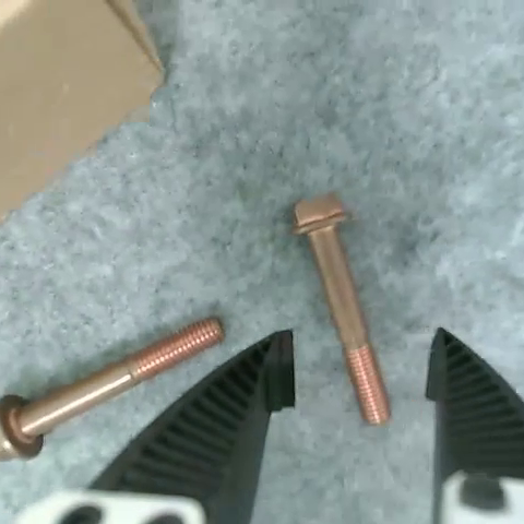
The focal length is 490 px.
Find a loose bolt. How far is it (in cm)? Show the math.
Location: (341, 300)
Opposite edges: (315, 198), (365, 420)
Size in the image = sqrt((365 - 315)^2 + (420 - 198)^2) = 228 px
Real size ≈ 7.3 cm
Distance = focal length * real size / size in the image = 490 * 7.3 / 228 = 15.7 cm
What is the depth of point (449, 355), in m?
0.111
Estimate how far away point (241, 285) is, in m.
0.161
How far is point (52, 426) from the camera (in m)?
0.149
